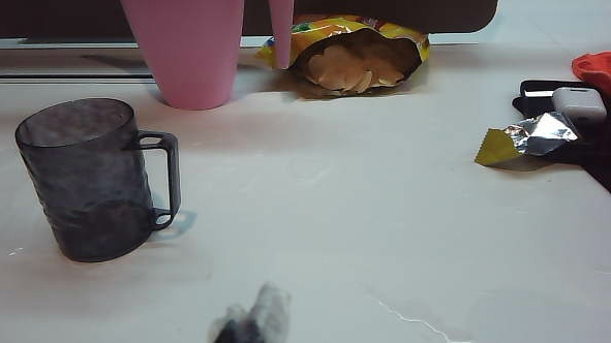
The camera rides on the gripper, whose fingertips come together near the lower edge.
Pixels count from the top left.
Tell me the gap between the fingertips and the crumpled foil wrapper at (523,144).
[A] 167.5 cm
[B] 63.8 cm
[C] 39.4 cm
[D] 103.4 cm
C
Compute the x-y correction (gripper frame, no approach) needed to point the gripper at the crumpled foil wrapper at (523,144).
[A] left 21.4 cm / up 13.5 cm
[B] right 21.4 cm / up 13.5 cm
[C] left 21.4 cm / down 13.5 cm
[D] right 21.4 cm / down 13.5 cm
D
